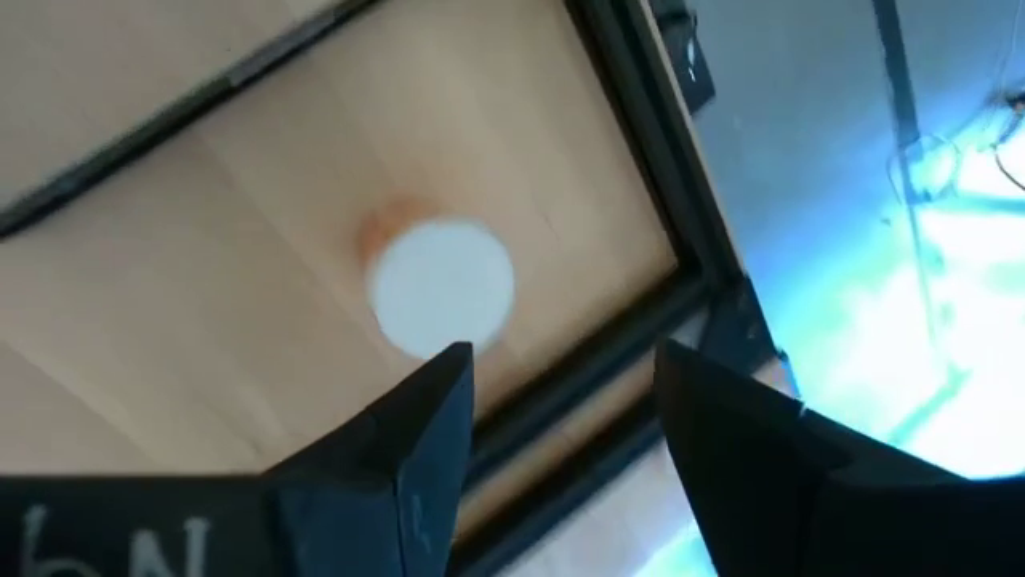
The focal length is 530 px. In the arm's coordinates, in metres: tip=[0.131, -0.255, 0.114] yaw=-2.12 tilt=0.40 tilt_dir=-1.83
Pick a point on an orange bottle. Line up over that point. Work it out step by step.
Orange bottle: pixel (441, 284)
Where the gripper would land: (474, 306)
Error right in the image ≈ -0.010 m
Error up in the image ≈ 0.008 m
Image right, in the arm's axes = (cos(yaw), sin(yaw)) = (cos(-2.12), sin(-2.12)) = (-0.522, -0.853)
Image up, in the arm's axes = (-sin(yaw), cos(yaw)) = (0.853, -0.522)
Move = error right × image right + error up × image up = -0.010 × (-0.522, -0.853) + 0.008 × (0.853, -0.522) = (0.012, 0.004) m
New position = tip + move = (0.131, -0.255) + (0.012, 0.004) = (0.143, -0.251) m
Distance to move = √(0.012² + 0.004²) = 0.013 m
Lined up to begin with (within 0.02 m)? 0.013 < 0.02, so yes
